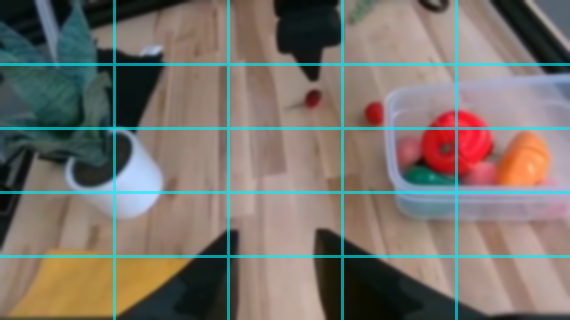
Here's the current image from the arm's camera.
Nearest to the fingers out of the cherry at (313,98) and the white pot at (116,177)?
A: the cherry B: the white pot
B
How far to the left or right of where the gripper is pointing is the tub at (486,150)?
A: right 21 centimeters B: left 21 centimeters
A
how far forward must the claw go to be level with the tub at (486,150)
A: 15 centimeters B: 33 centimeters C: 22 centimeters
C
